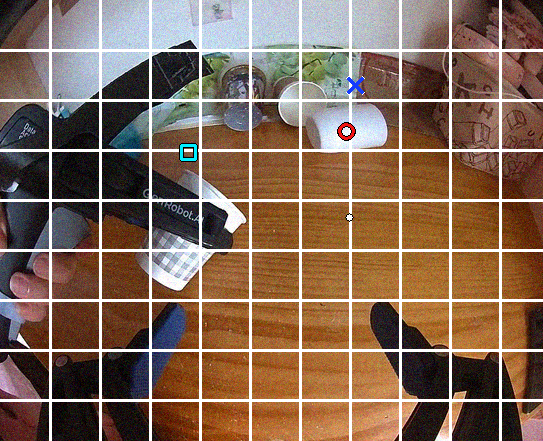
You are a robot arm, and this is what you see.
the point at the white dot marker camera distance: 0.22m
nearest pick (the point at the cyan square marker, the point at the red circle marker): the point at the red circle marker
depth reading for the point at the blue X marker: 0.33m
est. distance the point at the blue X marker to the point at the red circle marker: 0.18m
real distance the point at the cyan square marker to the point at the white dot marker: 0.24m
